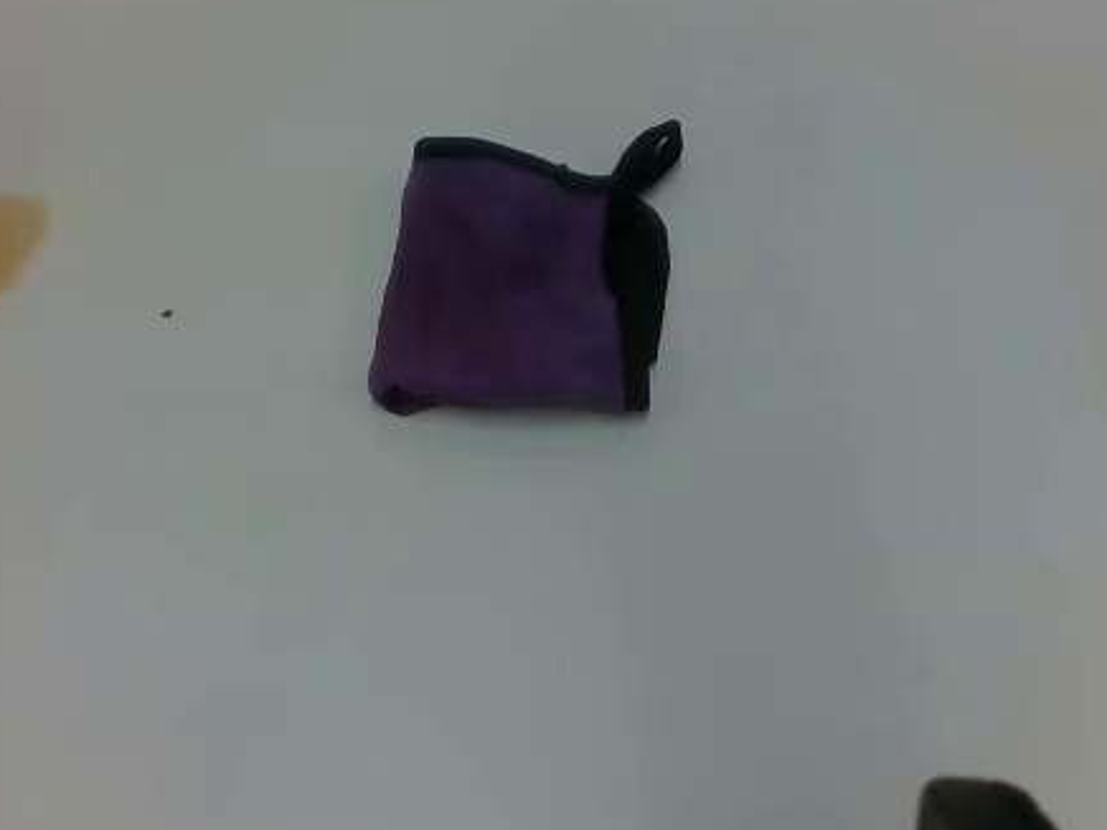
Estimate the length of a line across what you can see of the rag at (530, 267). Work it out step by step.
True size ~ 10.5 cm
Edge pixels: (392, 267), (669, 267)
Apparent size = 669 - 392 = 277 px
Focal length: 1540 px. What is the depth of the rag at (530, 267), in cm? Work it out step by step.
Depth = focal length * true size / apparent size = 1540 * 10.5 / 277 = 58.4 cm
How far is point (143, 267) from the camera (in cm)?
60.3
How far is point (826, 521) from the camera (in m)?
0.54
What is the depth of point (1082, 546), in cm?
53.1
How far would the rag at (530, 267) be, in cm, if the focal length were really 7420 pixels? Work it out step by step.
Depth = focal length * true size / apparent size = 7420 * 10.5 / 277 = 281.3 cm
